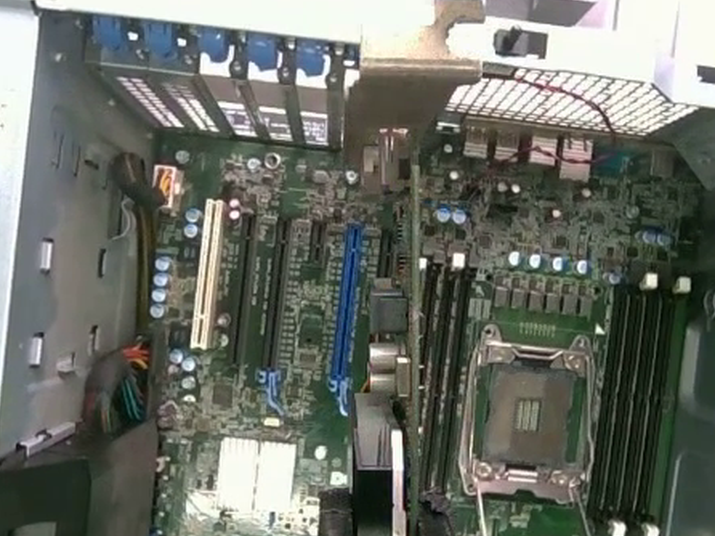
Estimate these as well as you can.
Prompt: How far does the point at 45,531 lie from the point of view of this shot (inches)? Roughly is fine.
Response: 9 in

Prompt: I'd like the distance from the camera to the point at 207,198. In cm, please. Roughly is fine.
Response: 38 cm

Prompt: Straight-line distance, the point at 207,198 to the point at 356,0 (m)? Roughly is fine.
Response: 0.18 m

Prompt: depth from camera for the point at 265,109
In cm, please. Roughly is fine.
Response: 32 cm

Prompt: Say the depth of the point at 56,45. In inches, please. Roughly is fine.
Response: 10 in

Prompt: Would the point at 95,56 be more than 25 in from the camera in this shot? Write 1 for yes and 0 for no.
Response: 0

